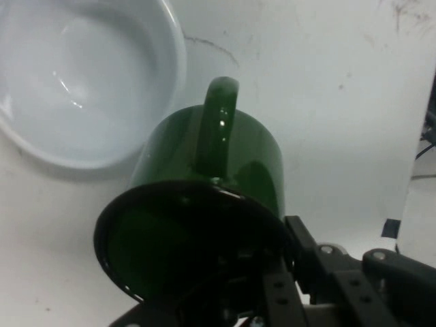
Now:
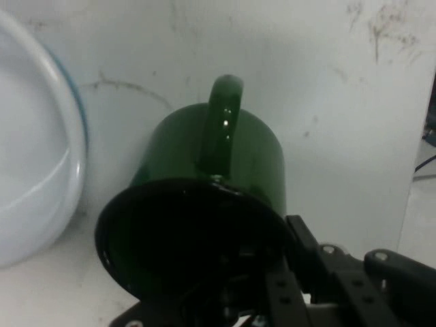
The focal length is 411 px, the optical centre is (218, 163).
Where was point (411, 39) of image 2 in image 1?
[424, 17]
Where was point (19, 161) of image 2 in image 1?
[111, 98]
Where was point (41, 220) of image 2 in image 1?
[126, 144]
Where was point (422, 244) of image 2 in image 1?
[419, 241]
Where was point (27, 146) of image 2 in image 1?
[119, 86]
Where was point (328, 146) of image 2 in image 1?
[356, 98]
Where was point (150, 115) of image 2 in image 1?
[218, 66]
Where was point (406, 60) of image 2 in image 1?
[420, 32]
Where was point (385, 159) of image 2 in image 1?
[400, 110]
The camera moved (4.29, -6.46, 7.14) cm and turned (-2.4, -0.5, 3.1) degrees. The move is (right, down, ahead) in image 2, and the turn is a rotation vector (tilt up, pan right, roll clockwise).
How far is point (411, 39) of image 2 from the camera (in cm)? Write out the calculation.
Match in image 1: (424, 17)
Lens distortion: small
Corrected for the turn = (424, 17) rotated by (2.4, 0.5, -3.1) degrees = (423, -15)
Disparity in y = -15 - 39 = -54 px
Pixels from centre = -15 - 163 = -178 px
Depth = (focal length × move down - pixels from centre × move ahead) / disparity = (411 × (-6.46) - (-178) × 7.14) / (-54) = (-2655.06 - (-1270.92)) / (-54) = -1384.14 / (-54) = 25.6 cm
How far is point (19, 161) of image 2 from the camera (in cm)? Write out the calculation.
Match in image 1: (111, 98)
Lens distortion: small
Corrected for the turn = (111, 98) rotated by (2.4, 0.5, -3.1) degrees = (110, 86)
Disparity in x = 110 - 19 = 91 px
Pixels from centre = 110 - 218 = -108 px
Depth = (focal length × move right - pixels from centre × move ahead) / disparity = (411 × 4.29 - (-108) × 7.14) / 91 = (1763.19 - (-771.12)) / 91 = 2534.31 / 91 = 27.8 cm
